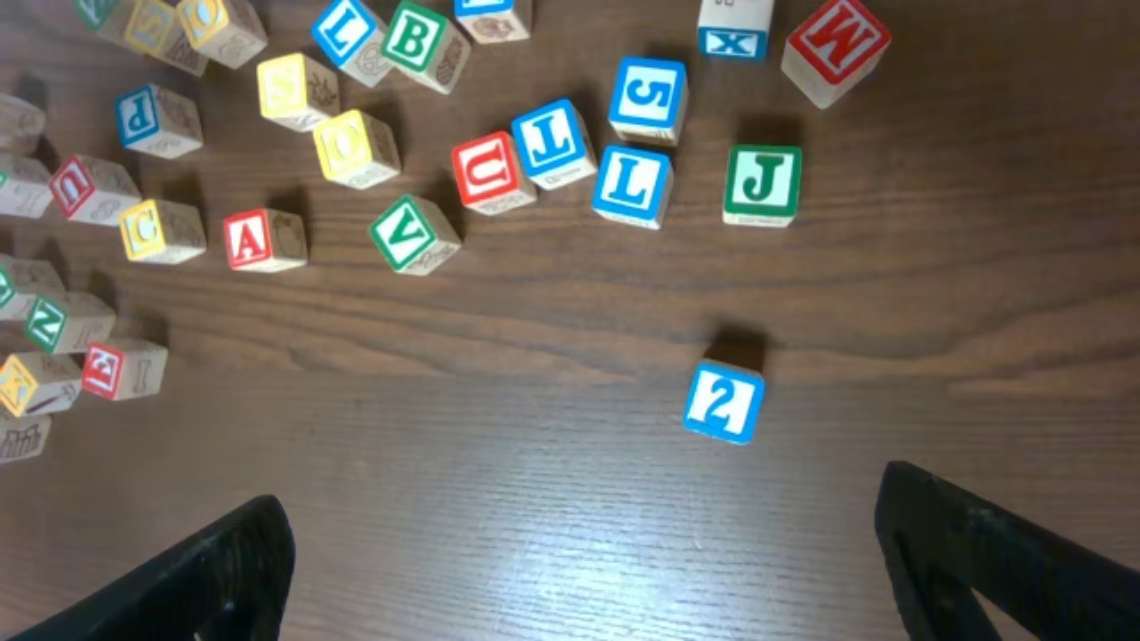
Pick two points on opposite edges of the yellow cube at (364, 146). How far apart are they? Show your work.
Real span ≈ 4.0 cm
Opposite edges: (321, 161), (392, 137)
Apparent span = √((392 − 321)² + (161 − 137)²) = 75 px
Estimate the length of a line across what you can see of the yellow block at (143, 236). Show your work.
Real span ≈ 3.0 cm
Opposite edges: (136, 204), (148, 255)
Apparent span = √((148 − 136)² + (255 − 204)²) = 52 px
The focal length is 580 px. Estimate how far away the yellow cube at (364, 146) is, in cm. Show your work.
Distance from the camera = focal length × real span ÷ apparent span = 580 × 4.0 ÷ 75 = 30.9 cm
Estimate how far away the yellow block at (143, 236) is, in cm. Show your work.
Distance from the camera = focal length × real span ÷ apparent span = 580 × 3.0 ÷ 52 = 33.5 cm
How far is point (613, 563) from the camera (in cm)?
29.5
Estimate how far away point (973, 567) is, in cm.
7.3
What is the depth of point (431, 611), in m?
0.322
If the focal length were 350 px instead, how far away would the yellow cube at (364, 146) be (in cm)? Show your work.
Distance from the camera = focal length × real span ÷ apparent span = 350 × 4.0 ÷ 75 = 18.7 cm
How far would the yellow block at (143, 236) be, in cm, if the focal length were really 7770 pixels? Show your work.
Distance from the camera = focal length × real span ÷ apparent span = 7770 × 3.0 ÷ 52 = 448.3 cm
